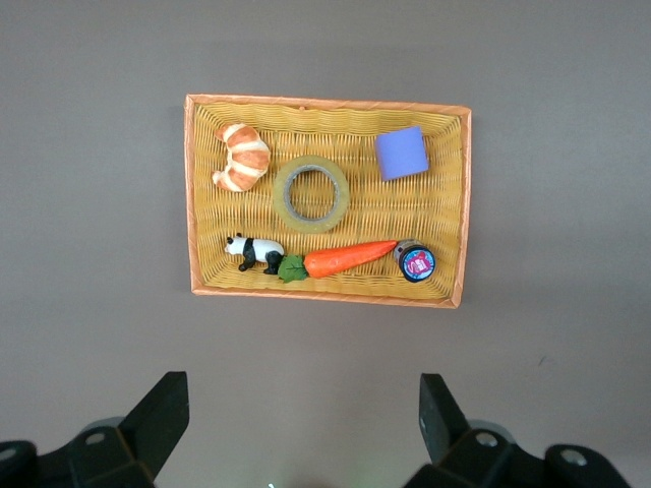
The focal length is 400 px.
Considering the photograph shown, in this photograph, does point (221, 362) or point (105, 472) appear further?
point (221, 362)

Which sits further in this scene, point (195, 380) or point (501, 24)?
point (195, 380)

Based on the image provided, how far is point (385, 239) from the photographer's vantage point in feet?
2.041

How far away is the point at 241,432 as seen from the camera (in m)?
0.679

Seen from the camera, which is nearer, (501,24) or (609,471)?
(609,471)

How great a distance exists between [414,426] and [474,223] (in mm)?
357

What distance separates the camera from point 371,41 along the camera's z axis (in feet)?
1.919

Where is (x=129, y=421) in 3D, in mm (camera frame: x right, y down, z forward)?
(-59, 51, 115)

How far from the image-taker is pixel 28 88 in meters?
0.607

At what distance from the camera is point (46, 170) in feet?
2.046

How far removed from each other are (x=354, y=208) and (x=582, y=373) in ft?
1.534

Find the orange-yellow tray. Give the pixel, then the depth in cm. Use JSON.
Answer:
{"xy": [199, 194], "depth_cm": 58.1}

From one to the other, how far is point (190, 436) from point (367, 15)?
74.4 centimetres

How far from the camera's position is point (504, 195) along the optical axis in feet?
2.005

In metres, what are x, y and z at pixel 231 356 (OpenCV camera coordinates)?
(-0.163, 0.181, 0.660)

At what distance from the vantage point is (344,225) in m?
0.623

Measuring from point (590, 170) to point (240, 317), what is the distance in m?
0.599

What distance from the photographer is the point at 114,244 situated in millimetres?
638
